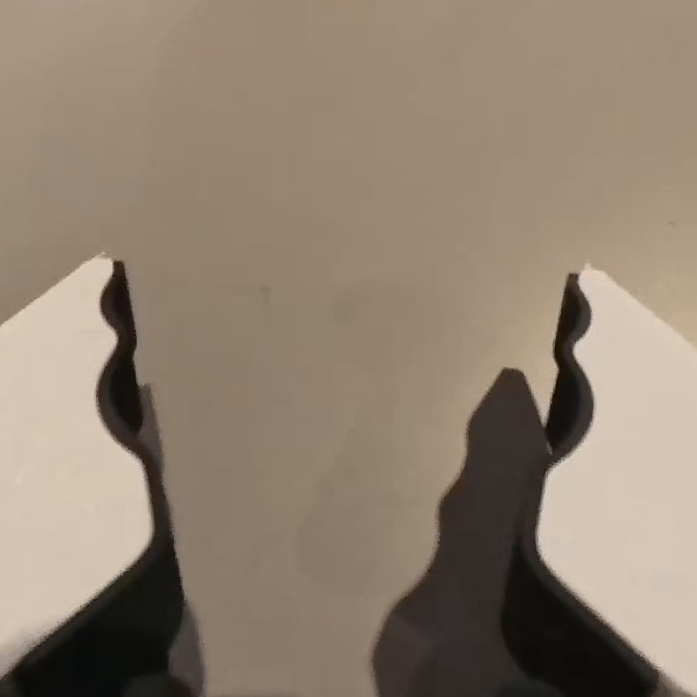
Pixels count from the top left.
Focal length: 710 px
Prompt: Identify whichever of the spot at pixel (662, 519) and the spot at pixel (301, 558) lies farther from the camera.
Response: spot at pixel (301, 558)

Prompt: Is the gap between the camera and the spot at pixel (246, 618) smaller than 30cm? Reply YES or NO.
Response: YES

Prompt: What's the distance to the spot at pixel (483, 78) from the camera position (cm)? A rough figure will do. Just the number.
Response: 21

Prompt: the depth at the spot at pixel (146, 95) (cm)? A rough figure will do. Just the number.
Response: 22

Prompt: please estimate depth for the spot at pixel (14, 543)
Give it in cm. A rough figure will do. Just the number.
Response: 7

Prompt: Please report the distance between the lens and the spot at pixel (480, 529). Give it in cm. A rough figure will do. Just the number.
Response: 17

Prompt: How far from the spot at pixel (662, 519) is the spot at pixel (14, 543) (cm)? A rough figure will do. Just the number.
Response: 7

